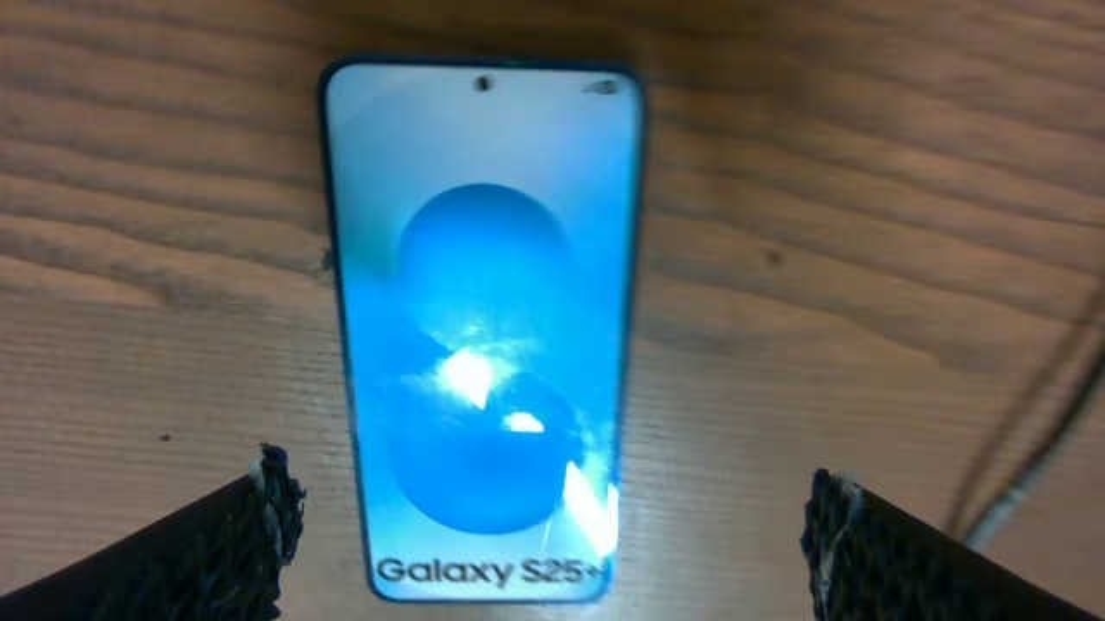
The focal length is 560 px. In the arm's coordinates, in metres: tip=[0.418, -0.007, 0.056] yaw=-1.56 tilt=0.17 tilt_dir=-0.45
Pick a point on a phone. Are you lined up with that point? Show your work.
Phone: at (480, 149)
Where the gripper would land: (536, 375)
Gap right in the picture ≈ -0.012 m
Gap up in the picture ≈ 0.058 m
Picture right, in the arm's axes = (cos(yaw), sin(yaw)) = (cos(-1.56), sin(-1.56)) = (0.011, -1.000)
Picture up, in the arm's axes = (-sin(yaw), cos(yaw)) = (1.000, 0.011)
Move = gap right · picture right + gap up · picture up = -0.012 · (0.011, -1.000) + 0.058 · (1.000, 0.011) = (0.058, 0.013) m
Goal = tip + move = (0.418, -0.007) + (0.058, 0.013) = (0.476, 0.006) m
Length of the move = √(0.058² + 0.013²) = 0.059 m
Lined up (within 0.02 m)? 0.059 ≥ 0.02, so no
